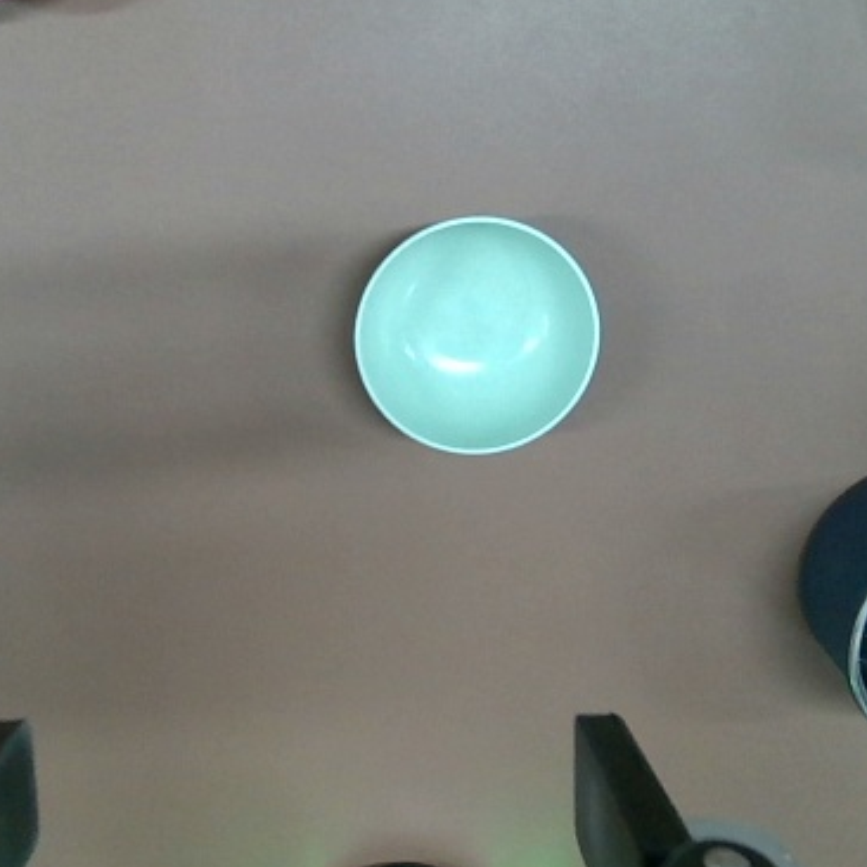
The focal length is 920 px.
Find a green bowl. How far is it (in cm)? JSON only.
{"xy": [482, 313], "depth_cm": 54.2}
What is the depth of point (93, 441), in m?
0.589
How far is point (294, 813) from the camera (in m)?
0.671
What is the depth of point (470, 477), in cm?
58.8
